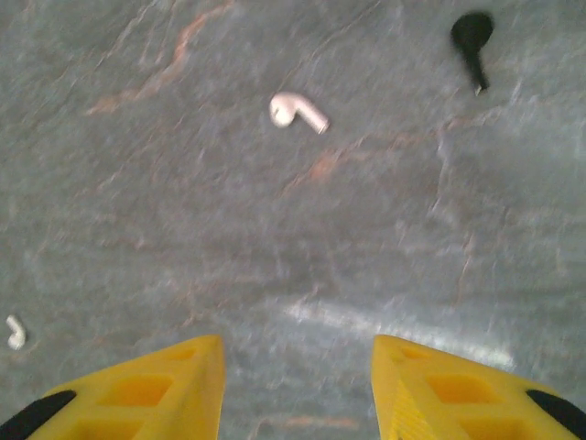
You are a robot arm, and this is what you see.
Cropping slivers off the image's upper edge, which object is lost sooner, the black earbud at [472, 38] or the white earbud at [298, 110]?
the black earbud

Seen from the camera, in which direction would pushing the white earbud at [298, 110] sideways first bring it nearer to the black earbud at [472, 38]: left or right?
right

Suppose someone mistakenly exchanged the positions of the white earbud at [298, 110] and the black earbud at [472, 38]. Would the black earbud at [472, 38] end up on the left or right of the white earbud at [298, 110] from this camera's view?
left

